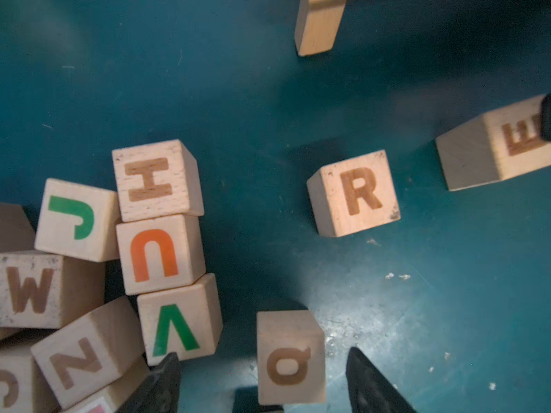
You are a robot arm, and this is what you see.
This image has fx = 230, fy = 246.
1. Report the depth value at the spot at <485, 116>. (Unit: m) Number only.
0.113
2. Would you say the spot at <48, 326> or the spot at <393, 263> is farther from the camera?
spot at <393, 263>
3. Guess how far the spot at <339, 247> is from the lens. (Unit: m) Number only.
0.130
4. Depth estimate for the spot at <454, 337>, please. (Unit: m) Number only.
0.133
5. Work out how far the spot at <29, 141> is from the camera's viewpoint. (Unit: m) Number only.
0.120
